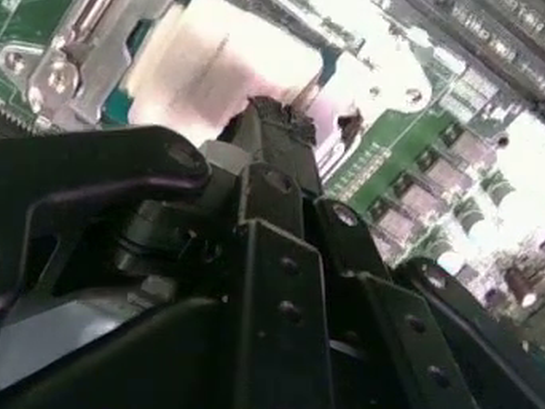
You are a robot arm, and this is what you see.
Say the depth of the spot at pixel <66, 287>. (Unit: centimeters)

9.8

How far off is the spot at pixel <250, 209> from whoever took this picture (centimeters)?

10.8

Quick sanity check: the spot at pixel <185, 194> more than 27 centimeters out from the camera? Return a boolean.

False

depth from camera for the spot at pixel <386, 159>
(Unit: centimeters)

18.8

